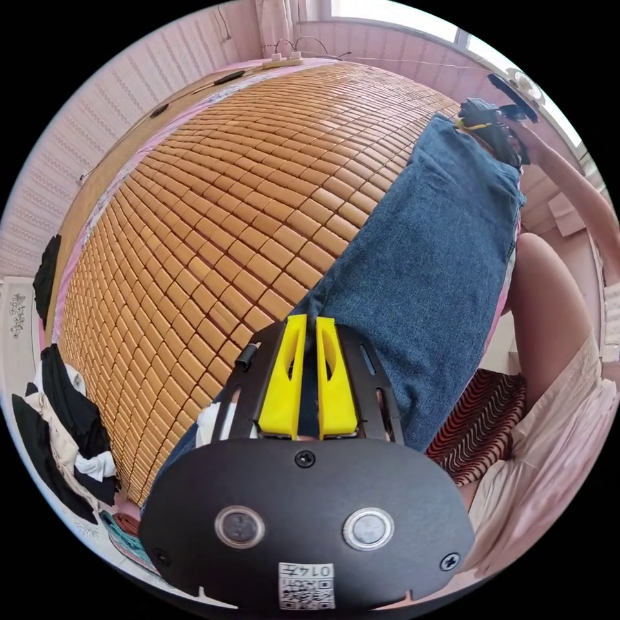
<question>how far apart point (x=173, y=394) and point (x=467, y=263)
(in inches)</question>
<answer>approx 17.1in</answer>
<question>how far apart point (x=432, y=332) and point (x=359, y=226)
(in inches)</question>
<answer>approx 6.0in</answer>
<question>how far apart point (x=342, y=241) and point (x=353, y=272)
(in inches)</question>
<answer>approx 1.9in</answer>
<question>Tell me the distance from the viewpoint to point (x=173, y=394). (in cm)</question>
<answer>Roughly 19.2cm.</answer>
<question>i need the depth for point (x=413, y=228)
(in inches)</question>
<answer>Somewhere near 7.5in.</answer>
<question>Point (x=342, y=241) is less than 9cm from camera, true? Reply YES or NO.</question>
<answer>NO</answer>
